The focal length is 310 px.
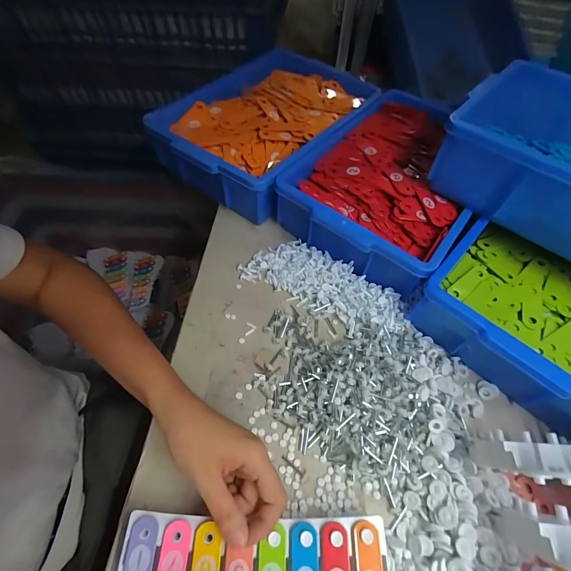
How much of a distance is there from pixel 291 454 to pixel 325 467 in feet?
0.125

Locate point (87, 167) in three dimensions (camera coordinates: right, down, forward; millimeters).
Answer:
(-640, -383, 1017)

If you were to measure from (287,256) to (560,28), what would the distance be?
3.163 feet

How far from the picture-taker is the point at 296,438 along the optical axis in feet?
1.141

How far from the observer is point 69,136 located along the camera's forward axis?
0.970 meters

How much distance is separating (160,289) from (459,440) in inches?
40.76

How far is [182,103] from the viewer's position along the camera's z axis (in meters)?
0.529

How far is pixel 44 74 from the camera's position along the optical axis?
2.831ft

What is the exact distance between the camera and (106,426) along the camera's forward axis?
1.320ft

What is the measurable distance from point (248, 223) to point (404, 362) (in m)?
0.316

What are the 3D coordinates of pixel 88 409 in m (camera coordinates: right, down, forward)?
(-0.258, 0.163, 0.412)

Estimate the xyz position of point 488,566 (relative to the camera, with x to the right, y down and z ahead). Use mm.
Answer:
(175, 242, 270)

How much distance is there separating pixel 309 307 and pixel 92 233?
105.3cm

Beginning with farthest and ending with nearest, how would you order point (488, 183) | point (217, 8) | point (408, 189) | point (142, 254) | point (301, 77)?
point (142, 254)
point (217, 8)
point (301, 77)
point (408, 189)
point (488, 183)

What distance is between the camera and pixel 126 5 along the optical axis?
28.01 inches

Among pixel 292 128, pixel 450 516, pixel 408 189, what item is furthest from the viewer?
pixel 292 128

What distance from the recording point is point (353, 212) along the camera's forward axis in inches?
17.95

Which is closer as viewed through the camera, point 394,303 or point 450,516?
point 450,516

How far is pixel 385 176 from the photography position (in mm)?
473

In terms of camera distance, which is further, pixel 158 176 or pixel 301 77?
pixel 158 176

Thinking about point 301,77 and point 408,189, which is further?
point 301,77

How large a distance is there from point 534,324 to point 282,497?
0.361m

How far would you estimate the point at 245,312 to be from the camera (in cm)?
42.8
